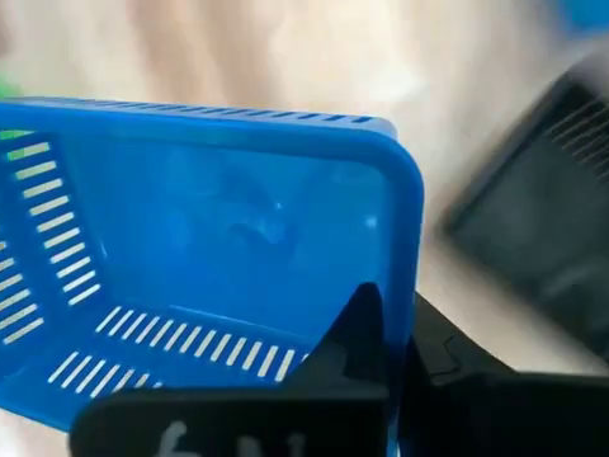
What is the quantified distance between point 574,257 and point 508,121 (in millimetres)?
96

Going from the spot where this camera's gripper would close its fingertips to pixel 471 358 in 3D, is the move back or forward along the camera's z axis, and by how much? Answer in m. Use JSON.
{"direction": "back", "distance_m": 0.044}

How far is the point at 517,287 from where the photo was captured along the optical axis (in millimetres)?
255

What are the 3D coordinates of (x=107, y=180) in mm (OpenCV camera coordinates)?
(-75, -18, 163)

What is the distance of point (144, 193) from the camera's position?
0.160 m

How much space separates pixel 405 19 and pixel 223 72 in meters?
0.127

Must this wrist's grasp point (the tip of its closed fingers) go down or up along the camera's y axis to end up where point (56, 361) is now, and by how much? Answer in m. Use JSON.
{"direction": "down", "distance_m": 0.031}

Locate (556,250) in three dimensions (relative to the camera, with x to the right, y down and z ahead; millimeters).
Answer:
(159, 14, 248)

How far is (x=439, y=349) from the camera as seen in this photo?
2.67 inches

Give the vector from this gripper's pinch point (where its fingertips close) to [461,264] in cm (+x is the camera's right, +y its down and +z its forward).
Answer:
(8.4, 0.4, 15.5)

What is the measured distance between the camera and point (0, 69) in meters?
0.311

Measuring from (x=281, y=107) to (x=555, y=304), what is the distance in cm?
21.9

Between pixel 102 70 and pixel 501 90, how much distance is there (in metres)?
0.275

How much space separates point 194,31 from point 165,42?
0.022 m

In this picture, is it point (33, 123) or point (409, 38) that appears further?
point (409, 38)

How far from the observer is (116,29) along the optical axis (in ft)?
0.979

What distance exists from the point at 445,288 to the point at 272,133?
225mm

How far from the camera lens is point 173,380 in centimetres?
15.2

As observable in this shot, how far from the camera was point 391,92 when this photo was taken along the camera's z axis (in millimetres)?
271

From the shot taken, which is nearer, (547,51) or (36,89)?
(547,51)

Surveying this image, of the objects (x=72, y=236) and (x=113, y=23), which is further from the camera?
(x=113, y=23)

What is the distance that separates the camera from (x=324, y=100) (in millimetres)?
277

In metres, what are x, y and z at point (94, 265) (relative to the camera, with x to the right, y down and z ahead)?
(-0.089, 0.016, 0.182)

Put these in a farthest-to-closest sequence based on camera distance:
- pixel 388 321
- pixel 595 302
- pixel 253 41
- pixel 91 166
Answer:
pixel 253 41
pixel 595 302
pixel 91 166
pixel 388 321

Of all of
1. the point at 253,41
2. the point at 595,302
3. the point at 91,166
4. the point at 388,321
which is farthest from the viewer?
the point at 253,41

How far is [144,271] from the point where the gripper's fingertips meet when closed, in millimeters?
110

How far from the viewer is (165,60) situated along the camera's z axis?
29.3 cm
